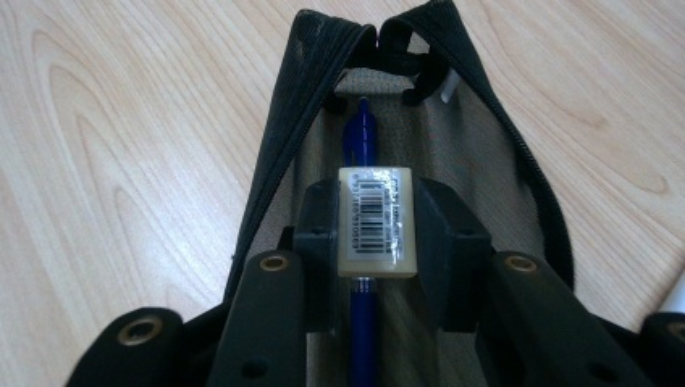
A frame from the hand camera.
> What is the depth value of the barcode label at (374,223)? Answer in m.
0.103 m
> What gripper opening do I need for the barcode label at (374,223)? Answer in m.
0.015 m
